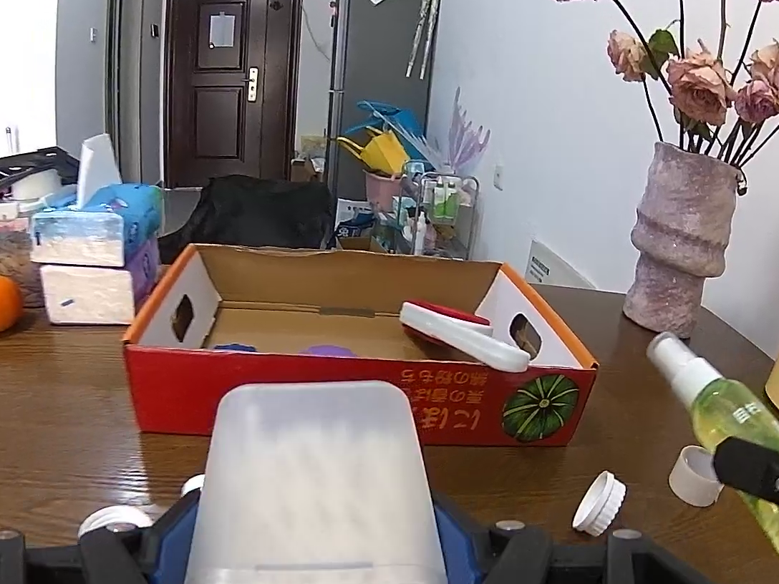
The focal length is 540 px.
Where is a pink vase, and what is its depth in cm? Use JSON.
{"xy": [679, 245], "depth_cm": 52.8}
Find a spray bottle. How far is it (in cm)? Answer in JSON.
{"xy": [729, 416], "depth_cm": 17.2}
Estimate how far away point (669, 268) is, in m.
0.56
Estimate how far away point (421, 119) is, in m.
2.81
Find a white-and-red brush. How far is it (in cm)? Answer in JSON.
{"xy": [465, 334], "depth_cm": 37.0}
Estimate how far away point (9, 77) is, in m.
2.12
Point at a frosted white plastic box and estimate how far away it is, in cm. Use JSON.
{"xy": [318, 502], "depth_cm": 10.9}
